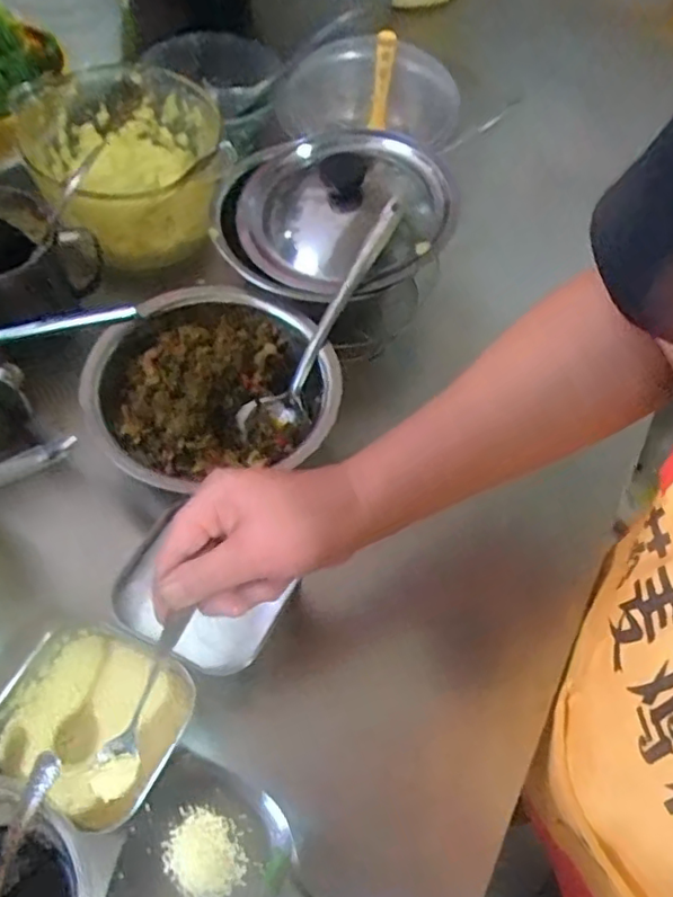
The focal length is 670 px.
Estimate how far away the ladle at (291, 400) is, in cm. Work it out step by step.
Edge pixels: (401, 213), (244, 434)
Real size ≈ 21.9 cm
Size in pixels = √((401 - 244)² + (434 - 213)²) = 271 px
Depth = focal length · real size / size in pixels = 670 · 21.9 / 271 = 54.1 cm
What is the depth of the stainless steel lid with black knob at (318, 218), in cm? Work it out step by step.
Edge pixels: (213, 218), (453, 218)
Real size ≈ 20.8 cm
Size in pixels = 453 - 213 = 240 px
Depth = focal length · real size / size in pixels = 670 · 20.8 / 240 = 58.1 cm
